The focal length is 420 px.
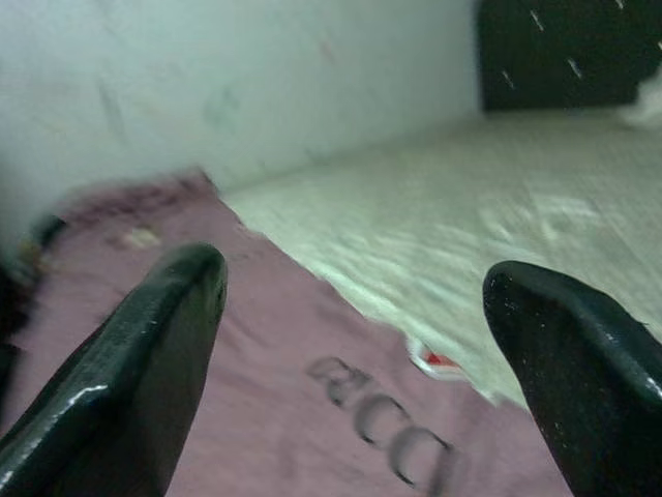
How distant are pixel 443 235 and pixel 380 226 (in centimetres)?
14.4

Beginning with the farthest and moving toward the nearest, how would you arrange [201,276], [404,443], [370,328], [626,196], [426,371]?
[626,196] → [370,328] → [426,371] → [404,443] → [201,276]

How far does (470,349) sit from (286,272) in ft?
1.044

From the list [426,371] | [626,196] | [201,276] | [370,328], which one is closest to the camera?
[201,276]

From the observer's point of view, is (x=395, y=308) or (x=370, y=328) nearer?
(x=370, y=328)

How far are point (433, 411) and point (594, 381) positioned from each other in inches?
11.41

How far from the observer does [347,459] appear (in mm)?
315

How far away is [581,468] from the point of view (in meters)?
0.070

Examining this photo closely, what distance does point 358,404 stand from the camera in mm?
362

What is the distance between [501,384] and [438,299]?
0.545ft

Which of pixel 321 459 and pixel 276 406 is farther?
pixel 276 406

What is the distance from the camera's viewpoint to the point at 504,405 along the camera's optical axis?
1.049 ft

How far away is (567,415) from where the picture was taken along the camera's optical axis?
7.3cm

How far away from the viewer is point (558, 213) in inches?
28.08

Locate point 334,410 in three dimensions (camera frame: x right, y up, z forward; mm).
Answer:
(1, -140, 362)

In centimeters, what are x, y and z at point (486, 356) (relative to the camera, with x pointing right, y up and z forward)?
(15.7, -11.1, 42.9)

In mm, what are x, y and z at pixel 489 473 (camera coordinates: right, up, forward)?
(97, -140, 258)

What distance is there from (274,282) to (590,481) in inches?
23.03

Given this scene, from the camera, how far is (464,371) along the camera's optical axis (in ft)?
1.365

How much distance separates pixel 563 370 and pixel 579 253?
588 mm

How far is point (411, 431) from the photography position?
322 mm

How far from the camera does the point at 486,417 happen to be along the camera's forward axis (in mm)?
309

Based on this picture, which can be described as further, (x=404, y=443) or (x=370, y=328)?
(x=370, y=328)
